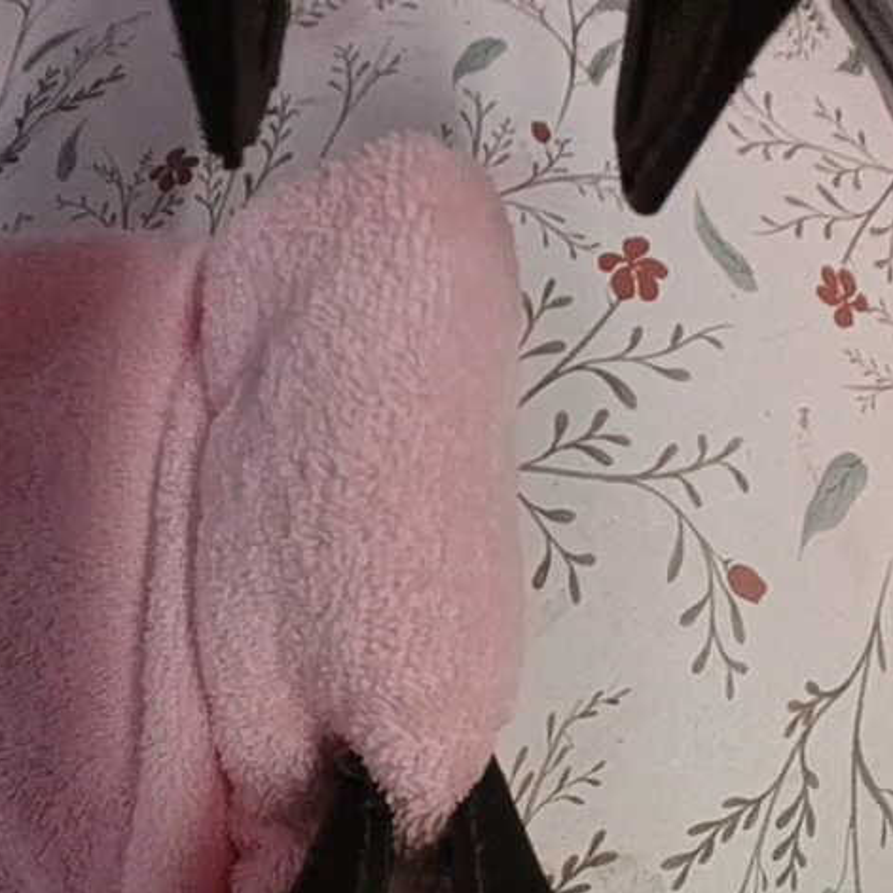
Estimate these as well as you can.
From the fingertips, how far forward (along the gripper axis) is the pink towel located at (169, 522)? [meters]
0.029 meters
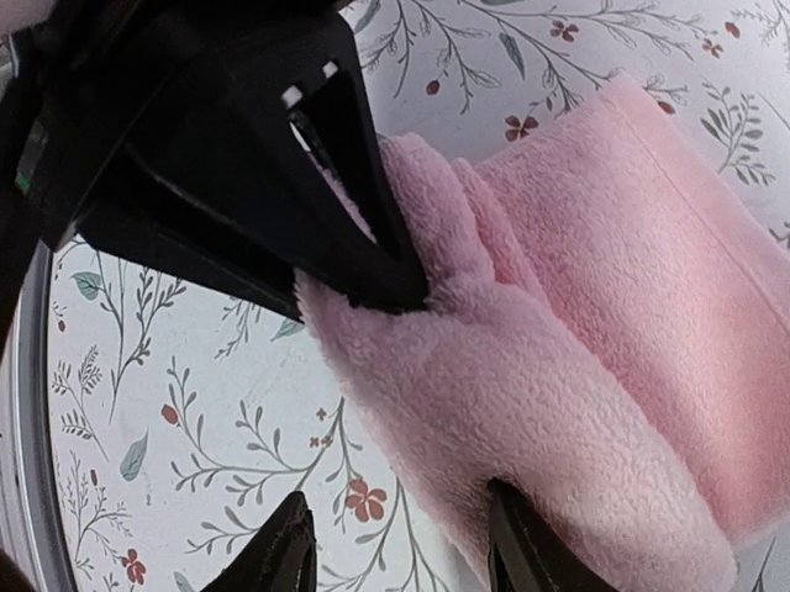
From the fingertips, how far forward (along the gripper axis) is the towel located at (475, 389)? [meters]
0.006 meters
